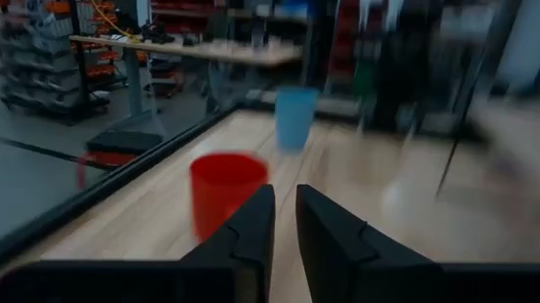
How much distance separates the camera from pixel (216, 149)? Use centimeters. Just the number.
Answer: 59.4
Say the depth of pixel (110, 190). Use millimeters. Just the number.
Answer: 433
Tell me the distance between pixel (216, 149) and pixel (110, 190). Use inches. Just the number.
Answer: 8.3
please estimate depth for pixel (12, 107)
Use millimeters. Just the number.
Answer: 2995
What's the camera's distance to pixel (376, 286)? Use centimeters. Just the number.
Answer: 5.2
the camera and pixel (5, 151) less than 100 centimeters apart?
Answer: No
